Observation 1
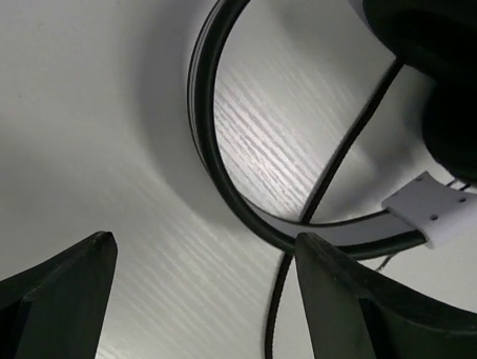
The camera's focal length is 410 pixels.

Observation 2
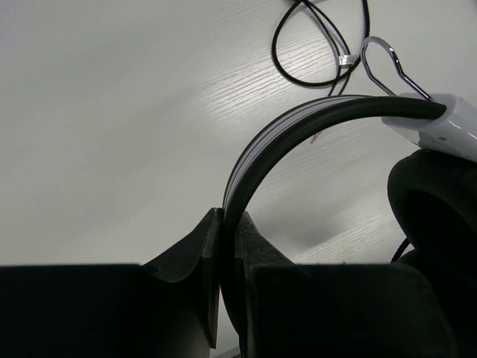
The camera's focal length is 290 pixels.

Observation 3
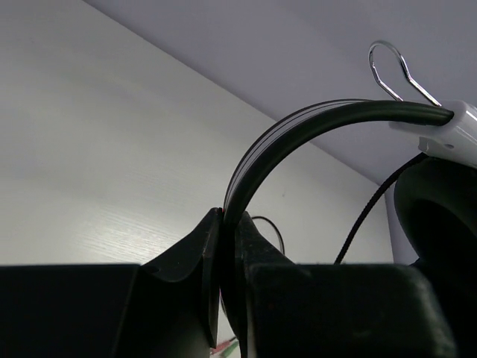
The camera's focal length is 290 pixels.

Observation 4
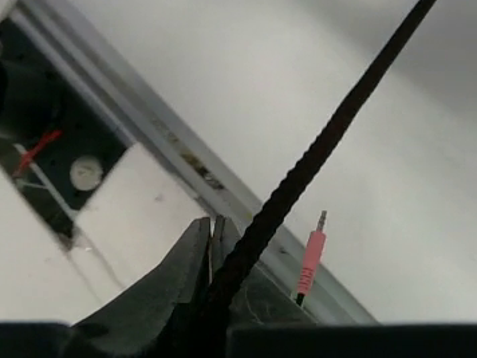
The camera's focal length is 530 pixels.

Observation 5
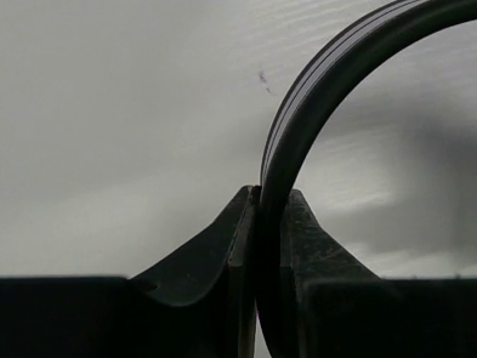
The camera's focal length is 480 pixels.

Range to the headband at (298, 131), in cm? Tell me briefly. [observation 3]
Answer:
Close to 11.2 centimeters.
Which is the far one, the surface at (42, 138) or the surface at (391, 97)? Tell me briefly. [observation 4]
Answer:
The more distant is the surface at (42, 138).
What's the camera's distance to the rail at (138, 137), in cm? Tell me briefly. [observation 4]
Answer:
About 41.7 centimeters from the camera.
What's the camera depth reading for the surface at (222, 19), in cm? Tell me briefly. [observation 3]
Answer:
I'd estimate 50.8 centimeters.
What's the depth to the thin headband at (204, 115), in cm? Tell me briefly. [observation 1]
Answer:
It's roughly 17.1 centimeters from the lens.
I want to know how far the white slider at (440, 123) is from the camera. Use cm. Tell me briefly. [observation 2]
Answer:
Looks like 11.5 centimeters.
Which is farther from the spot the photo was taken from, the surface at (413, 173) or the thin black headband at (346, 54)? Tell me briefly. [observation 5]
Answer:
The farther one is the surface at (413, 173).
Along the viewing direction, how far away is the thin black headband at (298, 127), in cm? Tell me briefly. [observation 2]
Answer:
The depth is 11.2 centimeters.
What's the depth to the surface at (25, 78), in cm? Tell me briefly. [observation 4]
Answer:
The surface at (25, 78) sits about 41.0 centimeters away.
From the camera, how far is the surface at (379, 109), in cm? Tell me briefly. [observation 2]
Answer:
Somewhere near 11.1 centimeters.
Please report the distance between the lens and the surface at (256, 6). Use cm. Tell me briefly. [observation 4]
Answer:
Approximately 38.2 centimeters.
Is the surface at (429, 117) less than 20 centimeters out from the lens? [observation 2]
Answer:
Yes
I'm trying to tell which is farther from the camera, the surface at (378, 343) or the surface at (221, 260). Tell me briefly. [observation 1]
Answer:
The surface at (221, 260), I'd say.
